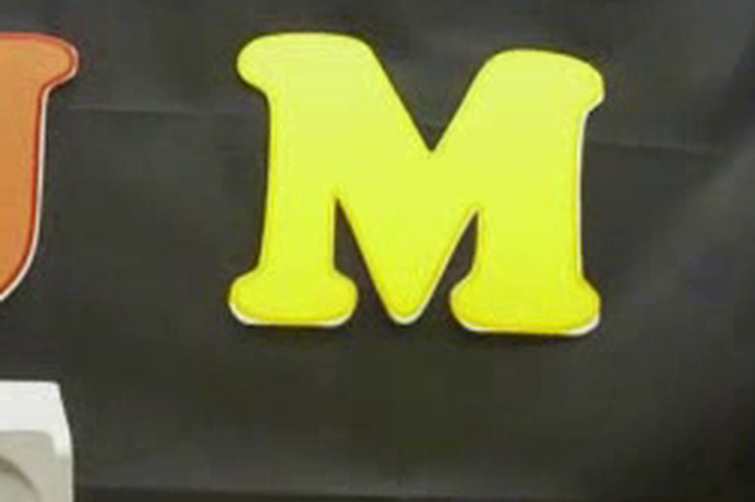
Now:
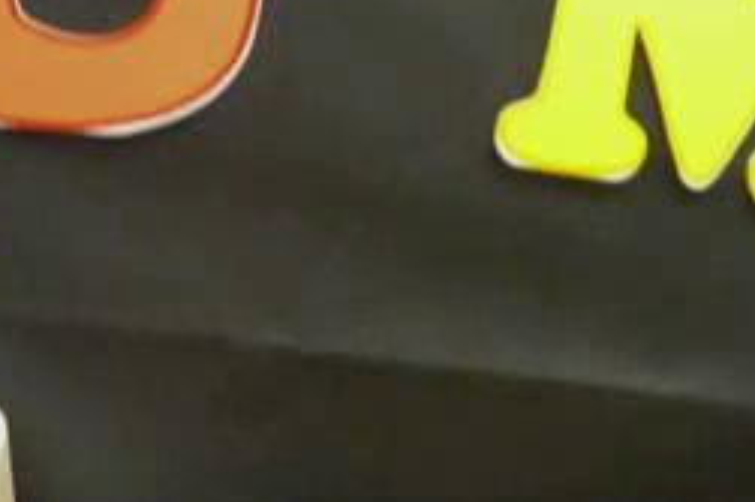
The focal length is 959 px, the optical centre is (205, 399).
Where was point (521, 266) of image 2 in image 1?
[268, 402]
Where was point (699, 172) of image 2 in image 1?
[406, 310]
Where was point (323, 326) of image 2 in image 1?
[109, 463]
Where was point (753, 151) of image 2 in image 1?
[452, 286]
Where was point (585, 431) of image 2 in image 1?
out of view
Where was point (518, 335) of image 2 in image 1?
[271, 458]
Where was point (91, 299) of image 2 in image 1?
out of view
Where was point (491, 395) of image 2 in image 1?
out of view
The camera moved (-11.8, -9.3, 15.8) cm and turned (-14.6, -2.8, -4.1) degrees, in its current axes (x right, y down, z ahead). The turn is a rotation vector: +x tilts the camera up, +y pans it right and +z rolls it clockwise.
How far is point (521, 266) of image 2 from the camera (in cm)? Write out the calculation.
In image 1: (268, 402)
Lens distortion: too large to triangulate
Depth ≈ 61.7 cm
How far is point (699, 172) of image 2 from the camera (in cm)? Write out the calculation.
In image 1: (406, 310)
Lens distortion: too large to triangulate
Depth ≈ 57.6 cm
